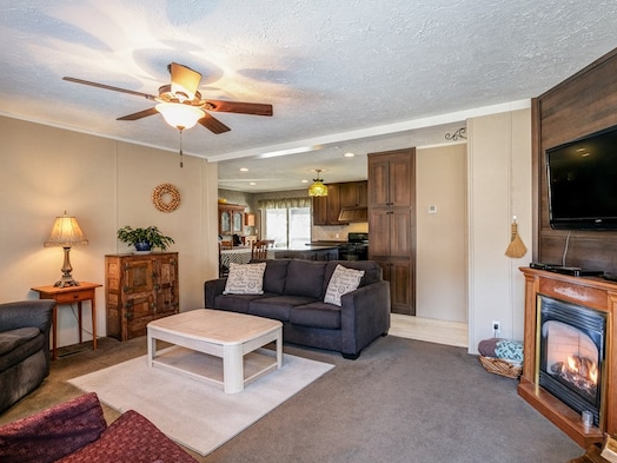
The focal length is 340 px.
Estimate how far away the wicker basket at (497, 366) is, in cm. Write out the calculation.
Edge pixels: (479, 360), (521, 373)
True size ≈ 38.3 cm
Apparent size = √((521 - 479)² + (373 - 360)²) = 44 px
Depth = focal length · true size / apparent size = 340 · 38.3 / 44 = 296.0 cm
